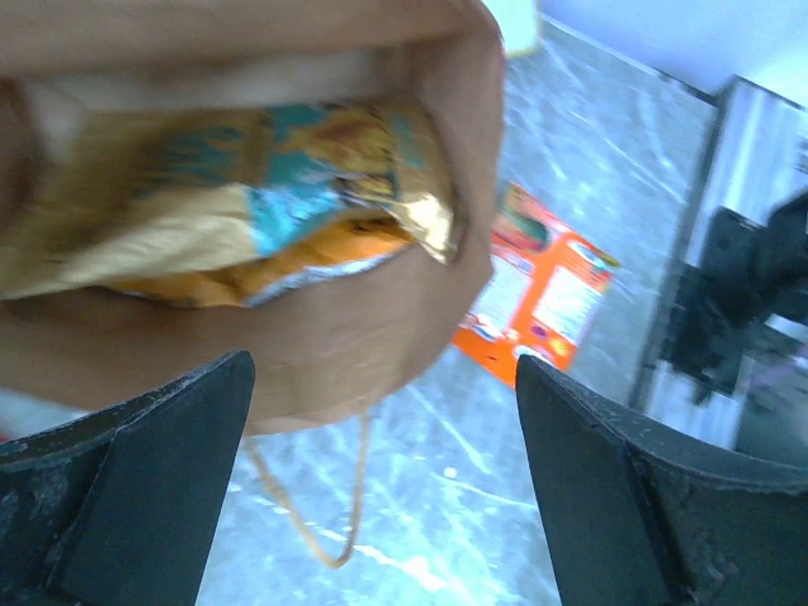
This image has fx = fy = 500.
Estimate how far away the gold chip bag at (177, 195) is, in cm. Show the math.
Physical span: about 26.3 cm
Endpoints: (29, 208), (448, 173)
Span in pixels = sqrt((448 - 29)^2 + (208 - 173)^2) = 420 px
Depth = focal length * physical span / span in pixels = 500 * 26.3 / 420 = 31.3 cm
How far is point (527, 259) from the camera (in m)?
0.466
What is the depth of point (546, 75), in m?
0.561
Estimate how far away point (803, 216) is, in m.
0.417
